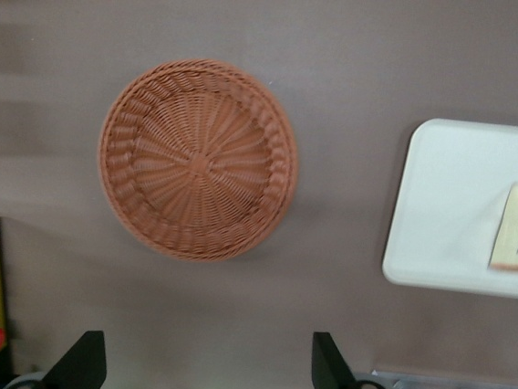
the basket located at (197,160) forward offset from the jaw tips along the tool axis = 41 cm
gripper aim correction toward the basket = 5 cm to the left / 9 cm up
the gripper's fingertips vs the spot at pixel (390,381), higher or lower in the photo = higher
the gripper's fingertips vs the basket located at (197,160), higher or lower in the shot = lower
